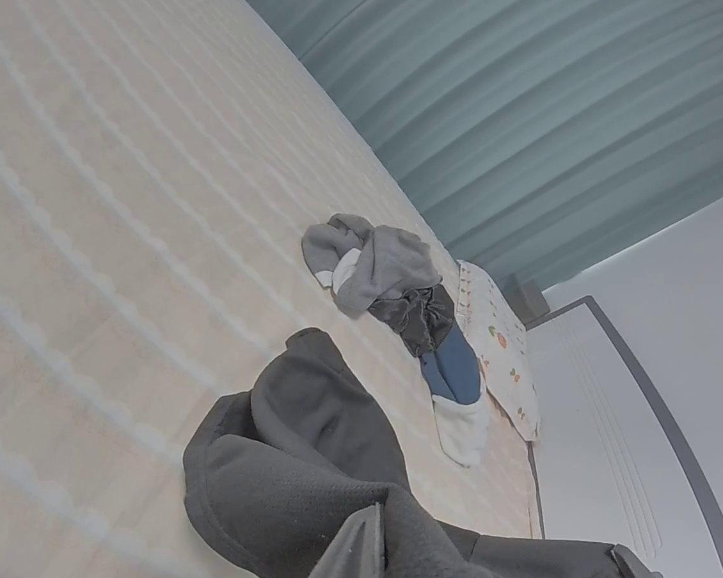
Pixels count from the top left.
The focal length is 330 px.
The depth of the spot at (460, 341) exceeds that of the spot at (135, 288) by 14.1 in.
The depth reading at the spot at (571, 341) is 44.9 in.
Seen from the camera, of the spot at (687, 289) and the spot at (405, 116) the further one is the spot at (405, 116).
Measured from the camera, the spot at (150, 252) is 11.8 in away.
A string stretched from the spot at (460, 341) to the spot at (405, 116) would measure 49.9 in.
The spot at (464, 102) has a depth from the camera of 55.3 in.
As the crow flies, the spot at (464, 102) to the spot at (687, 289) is 48.3 in.
